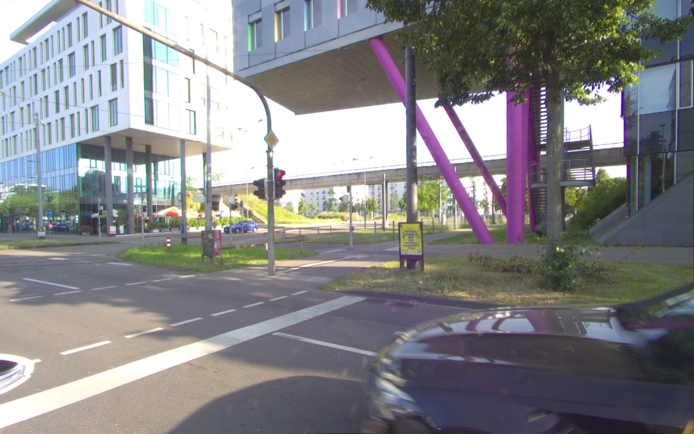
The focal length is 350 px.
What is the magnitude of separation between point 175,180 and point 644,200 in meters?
54.1

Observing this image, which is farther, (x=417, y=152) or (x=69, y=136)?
(x=69, y=136)

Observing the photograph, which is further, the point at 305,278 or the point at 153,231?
the point at 153,231

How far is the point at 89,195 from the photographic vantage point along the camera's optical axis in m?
43.7

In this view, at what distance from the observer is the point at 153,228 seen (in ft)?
137

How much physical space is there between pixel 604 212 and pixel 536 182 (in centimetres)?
939

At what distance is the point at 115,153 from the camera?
46142 millimetres

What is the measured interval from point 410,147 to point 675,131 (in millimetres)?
14636

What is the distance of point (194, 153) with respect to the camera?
50626 mm

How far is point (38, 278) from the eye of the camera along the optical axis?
31.1 ft

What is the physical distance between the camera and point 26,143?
51.2 meters

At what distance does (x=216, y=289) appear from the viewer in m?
8.33

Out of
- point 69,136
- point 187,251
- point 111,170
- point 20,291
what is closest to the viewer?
point 20,291

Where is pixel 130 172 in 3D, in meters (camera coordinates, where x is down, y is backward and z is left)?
(-5.54, -40.11, 24.56)

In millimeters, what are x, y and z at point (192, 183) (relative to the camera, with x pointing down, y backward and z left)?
(-8698, -79539, 34712)

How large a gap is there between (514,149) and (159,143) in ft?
135

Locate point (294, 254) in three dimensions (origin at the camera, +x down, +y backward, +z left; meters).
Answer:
(1.27, -15.43, 2.30)

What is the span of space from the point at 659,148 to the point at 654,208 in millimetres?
3641

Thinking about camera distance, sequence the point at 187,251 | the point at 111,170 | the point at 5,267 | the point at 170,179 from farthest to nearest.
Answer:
the point at 170,179 > the point at 111,170 > the point at 187,251 > the point at 5,267

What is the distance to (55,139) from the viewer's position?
1815 inches

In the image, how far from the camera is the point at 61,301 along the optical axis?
6847 millimetres

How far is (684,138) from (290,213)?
216 feet

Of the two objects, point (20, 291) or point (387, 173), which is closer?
point (20, 291)
